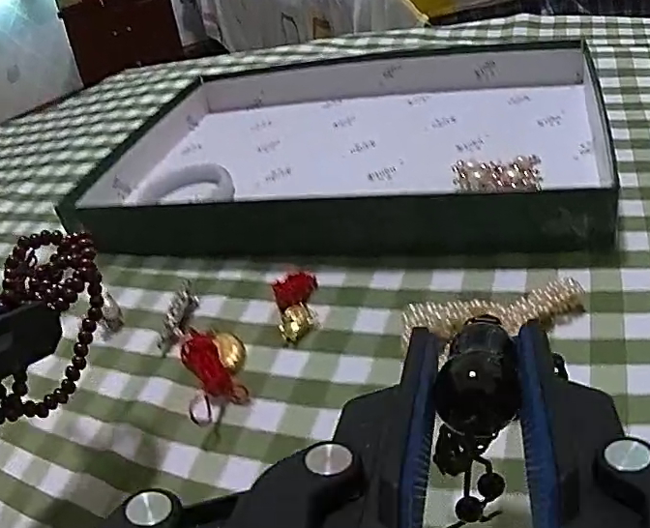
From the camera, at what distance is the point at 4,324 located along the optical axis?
173 mm

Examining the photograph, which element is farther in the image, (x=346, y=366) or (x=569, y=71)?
(x=569, y=71)

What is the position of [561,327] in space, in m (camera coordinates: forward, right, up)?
(0.227, 0.095, -0.027)

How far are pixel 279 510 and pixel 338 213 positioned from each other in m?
0.222

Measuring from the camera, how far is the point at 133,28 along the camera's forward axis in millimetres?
2137

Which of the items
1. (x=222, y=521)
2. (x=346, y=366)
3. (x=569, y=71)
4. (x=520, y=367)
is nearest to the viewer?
(x=222, y=521)

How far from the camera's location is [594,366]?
0.207 metres

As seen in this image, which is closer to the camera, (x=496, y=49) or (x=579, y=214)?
(x=579, y=214)

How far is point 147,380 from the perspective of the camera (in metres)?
0.265

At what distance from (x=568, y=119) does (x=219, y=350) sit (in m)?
0.266

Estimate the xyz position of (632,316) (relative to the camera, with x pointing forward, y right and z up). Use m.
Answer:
(0.220, 0.125, -0.024)

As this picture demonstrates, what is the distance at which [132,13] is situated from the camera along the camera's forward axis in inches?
82.71

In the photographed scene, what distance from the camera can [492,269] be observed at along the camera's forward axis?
0.267 meters

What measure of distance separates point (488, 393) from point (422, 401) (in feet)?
0.055

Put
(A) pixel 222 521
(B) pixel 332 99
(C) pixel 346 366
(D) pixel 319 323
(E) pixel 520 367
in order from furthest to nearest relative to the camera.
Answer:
1. (B) pixel 332 99
2. (D) pixel 319 323
3. (C) pixel 346 366
4. (E) pixel 520 367
5. (A) pixel 222 521

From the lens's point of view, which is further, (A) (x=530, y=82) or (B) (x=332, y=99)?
(B) (x=332, y=99)

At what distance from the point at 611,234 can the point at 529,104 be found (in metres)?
0.174

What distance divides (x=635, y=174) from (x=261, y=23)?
1102 mm

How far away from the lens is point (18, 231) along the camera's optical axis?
433 mm

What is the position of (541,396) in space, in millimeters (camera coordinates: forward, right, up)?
(88, 33, -22)

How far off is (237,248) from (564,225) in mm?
172

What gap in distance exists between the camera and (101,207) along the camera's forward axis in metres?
0.338

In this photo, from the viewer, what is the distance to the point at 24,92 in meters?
2.430
